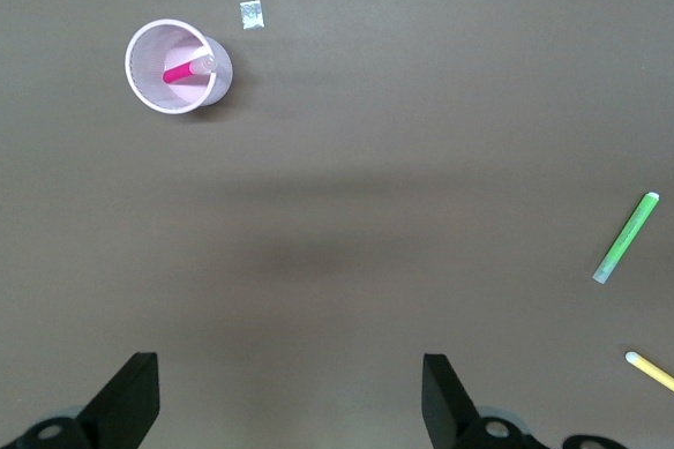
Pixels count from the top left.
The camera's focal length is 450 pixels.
Operator: In the image from the wrist camera, what shift lines the gripper up on the pink marker @ (x=185, y=70), in meters?
Robot: 0.139 meters to the left; 0.167 meters up
Operator: How far must you still advance to be level with the pink marker @ (x=185, y=70), in meters?
Robot: 0.341 meters
